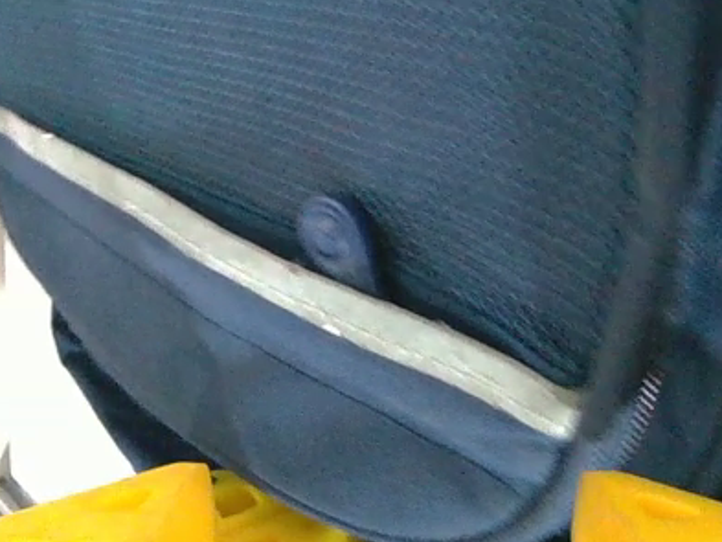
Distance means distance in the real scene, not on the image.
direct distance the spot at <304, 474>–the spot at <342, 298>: 46 millimeters
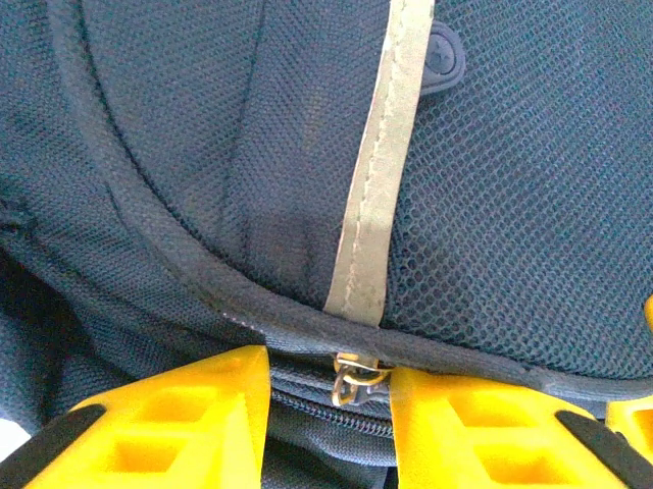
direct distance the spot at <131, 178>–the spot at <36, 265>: 33 millimeters
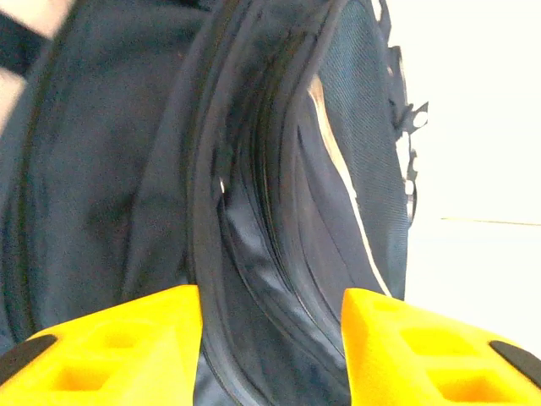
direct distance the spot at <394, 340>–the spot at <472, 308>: 853 millimeters
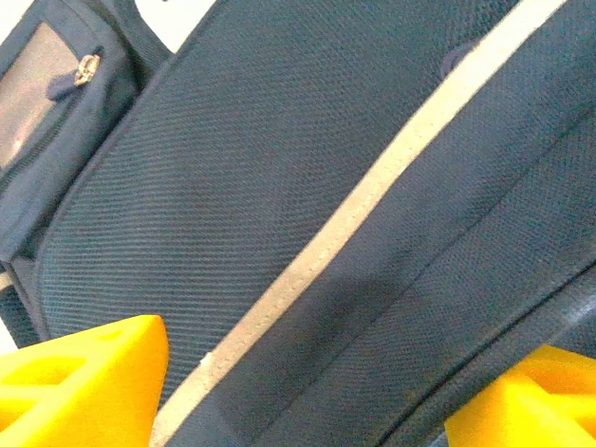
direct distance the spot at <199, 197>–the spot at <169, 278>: 31 millimeters
